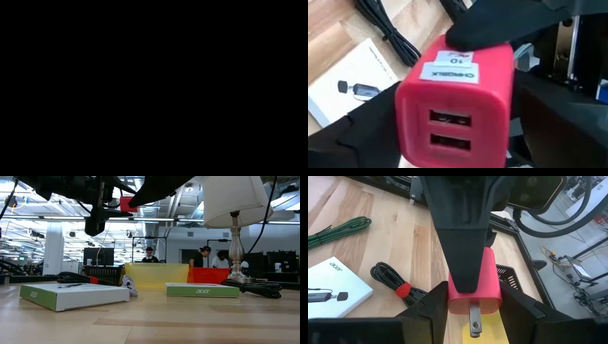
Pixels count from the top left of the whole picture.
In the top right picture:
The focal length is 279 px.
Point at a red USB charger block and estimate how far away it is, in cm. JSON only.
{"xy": [455, 110], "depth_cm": 7.7}
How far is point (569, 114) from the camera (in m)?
0.075
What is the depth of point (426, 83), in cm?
7.6
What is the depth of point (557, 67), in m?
0.153
